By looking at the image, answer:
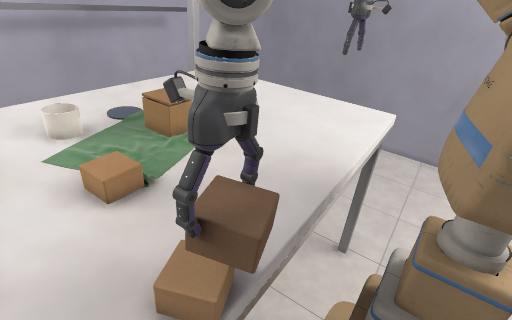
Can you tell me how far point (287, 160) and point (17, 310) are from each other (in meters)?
0.634

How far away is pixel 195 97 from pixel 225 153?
57.3 centimetres

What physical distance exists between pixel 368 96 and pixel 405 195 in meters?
1.055

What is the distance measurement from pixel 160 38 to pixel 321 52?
5.011ft

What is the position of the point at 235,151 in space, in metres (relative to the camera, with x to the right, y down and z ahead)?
(-0.059, -0.024, 0.863)

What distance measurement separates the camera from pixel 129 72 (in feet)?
8.138

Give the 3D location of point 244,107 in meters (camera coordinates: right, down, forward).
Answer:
(-0.011, -0.049, 0.280)

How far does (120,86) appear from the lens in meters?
1.292

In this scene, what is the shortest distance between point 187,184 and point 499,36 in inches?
110.99

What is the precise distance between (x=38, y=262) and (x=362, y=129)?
3.294ft

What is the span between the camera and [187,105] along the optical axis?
90.5cm

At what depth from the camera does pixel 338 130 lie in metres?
1.071

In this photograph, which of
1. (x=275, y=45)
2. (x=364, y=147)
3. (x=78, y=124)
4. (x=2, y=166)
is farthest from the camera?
(x=275, y=45)

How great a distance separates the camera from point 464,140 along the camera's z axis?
490 millimetres

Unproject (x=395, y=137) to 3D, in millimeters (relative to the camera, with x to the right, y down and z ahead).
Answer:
(1337, -216, 2870)

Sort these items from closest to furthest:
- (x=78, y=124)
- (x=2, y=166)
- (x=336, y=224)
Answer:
(x=2, y=166) < (x=78, y=124) < (x=336, y=224)

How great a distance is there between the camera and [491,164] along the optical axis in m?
0.397

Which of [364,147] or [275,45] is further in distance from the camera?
[275,45]

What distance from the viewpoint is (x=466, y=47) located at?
232.8 cm

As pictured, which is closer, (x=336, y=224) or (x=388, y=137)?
(x=336, y=224)

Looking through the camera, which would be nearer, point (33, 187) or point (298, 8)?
point (33, 187)

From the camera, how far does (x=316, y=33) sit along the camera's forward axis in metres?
2.936

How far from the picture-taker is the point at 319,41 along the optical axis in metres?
2.947
